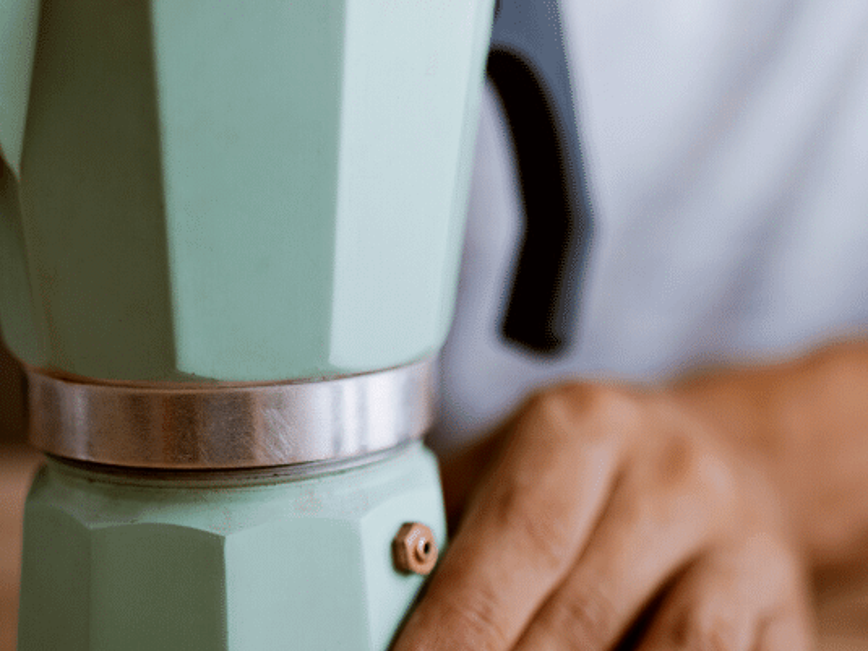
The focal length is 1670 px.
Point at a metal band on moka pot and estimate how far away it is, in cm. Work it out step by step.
Pixel: (229, 419)
Endpoints: (30, 424), (432, 416)
Apparent size = √((432 − 30)² + (424 − 416)²) = 402 px
True size ≈ 6.8 cm
Depth = focal length × true size ÷ apparent size = 1670 × 6.8 ÷ 402 = 28.2 cm
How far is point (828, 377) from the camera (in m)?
0.490
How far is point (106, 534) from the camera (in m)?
0.284
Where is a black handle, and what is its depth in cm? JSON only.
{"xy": [539, 156], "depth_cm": 31.8}
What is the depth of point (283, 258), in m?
0.275
